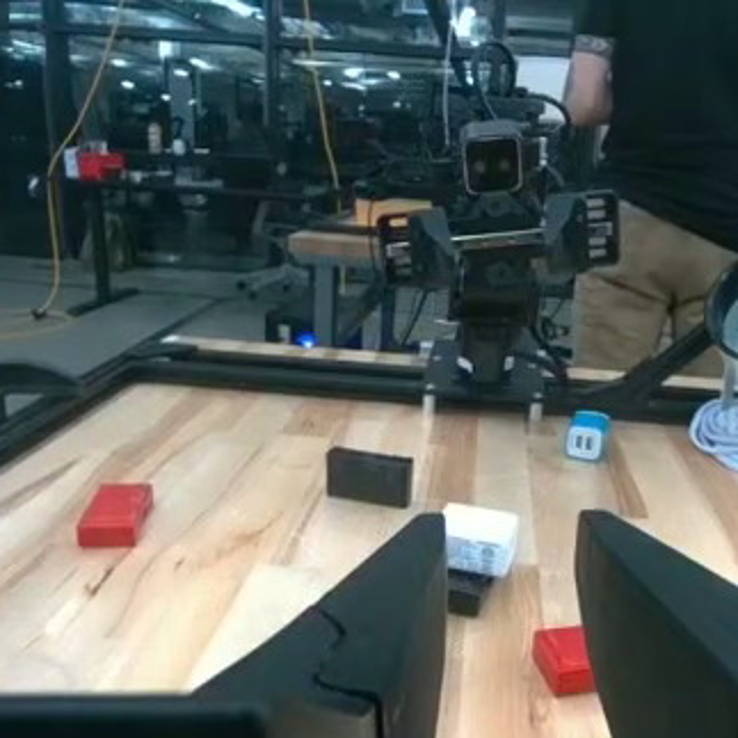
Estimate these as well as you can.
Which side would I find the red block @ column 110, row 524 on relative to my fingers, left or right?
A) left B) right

A) left

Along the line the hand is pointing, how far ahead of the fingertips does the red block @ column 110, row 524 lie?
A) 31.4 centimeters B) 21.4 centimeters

A) 31.4 centimeters

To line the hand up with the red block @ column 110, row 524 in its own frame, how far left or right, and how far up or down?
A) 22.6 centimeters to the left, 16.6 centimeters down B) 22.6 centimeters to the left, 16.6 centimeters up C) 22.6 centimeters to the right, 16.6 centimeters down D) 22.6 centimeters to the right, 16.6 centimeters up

A) 22.6 centimeters to the left, 16.6 centimeters down

